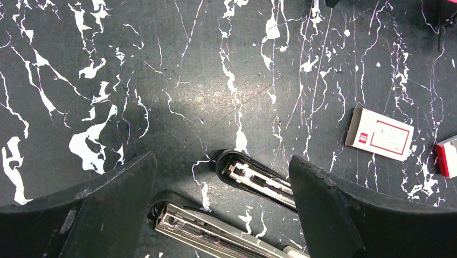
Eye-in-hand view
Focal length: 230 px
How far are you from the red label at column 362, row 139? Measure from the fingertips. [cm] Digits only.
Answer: 15.9
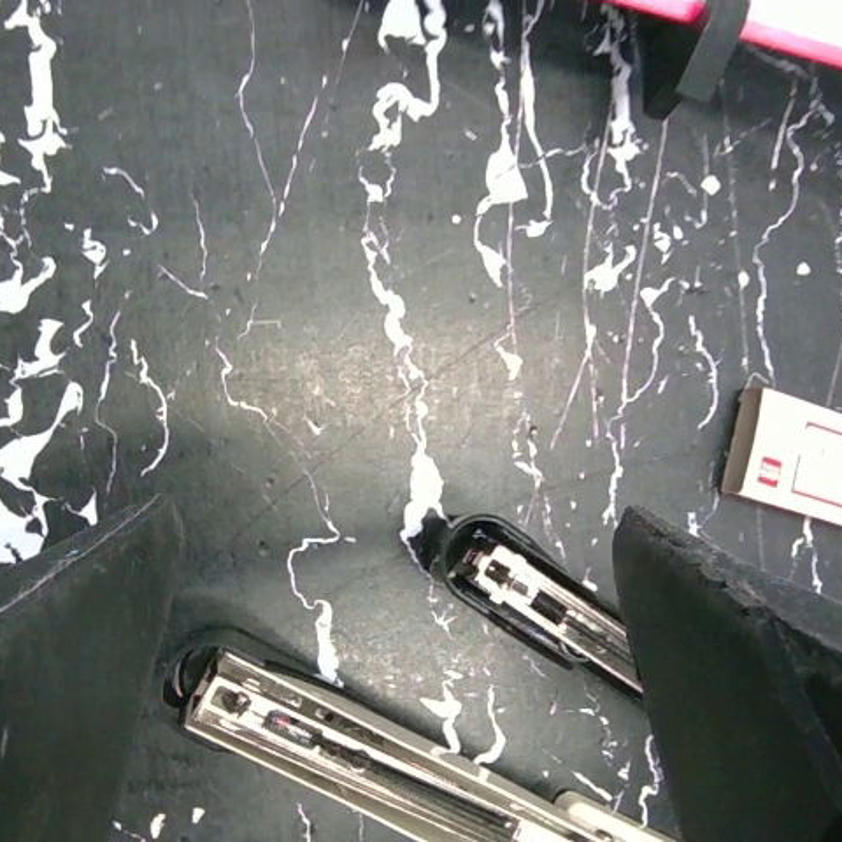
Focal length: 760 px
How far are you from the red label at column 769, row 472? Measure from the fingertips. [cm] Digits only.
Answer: 17.5
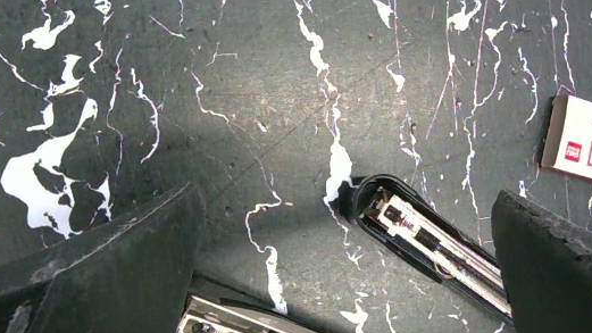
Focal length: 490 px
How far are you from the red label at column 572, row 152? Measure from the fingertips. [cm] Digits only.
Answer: 15.8
